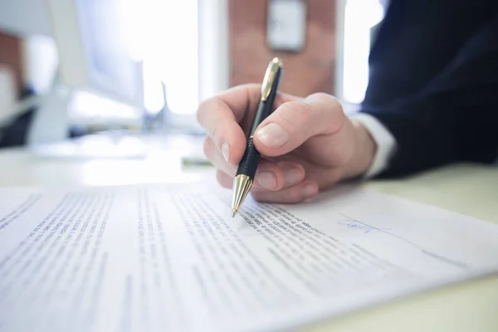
[INFO] camera depth of the pen: 343 mm
[INFO] object length the pen: 130 mm
